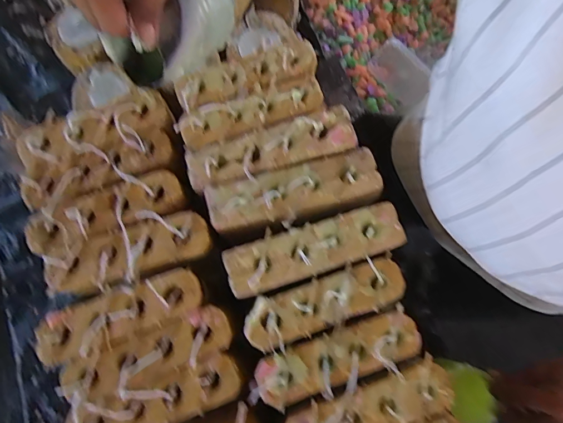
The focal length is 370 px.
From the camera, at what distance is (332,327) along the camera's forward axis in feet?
1.196

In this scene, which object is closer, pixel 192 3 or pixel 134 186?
pixel 192 3

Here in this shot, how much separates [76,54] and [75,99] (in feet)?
0.221

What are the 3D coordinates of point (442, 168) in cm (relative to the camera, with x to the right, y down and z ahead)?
(14.0, -3.7, 32.4)

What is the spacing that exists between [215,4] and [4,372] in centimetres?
139.8

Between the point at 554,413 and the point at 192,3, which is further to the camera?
the point at 554,413

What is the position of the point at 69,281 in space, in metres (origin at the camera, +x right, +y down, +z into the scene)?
(-0.211, 0.070, 0.370)

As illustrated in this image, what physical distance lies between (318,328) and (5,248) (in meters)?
0.514

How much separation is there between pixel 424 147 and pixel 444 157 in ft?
0.181

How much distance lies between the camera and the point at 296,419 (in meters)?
0.345

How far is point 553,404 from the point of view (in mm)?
388

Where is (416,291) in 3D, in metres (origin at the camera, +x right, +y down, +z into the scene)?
(0.212, 0.126, 0.583)

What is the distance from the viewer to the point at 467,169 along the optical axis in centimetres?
29.3

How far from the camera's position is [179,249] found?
1.237 feet

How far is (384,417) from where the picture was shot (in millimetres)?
347

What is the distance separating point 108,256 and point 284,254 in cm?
17.6

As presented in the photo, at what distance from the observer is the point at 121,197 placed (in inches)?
15.33

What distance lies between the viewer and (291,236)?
0.379 metres

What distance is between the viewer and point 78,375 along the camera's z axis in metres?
0.352

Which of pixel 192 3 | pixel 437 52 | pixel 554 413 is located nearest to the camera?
pixel 192 3

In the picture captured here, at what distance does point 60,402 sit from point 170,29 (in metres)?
0.521

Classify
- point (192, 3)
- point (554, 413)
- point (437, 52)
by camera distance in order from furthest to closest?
point (437, 52) > point (554, 413) > point (192, 3)

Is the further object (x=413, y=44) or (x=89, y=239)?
(x=413, y=44)
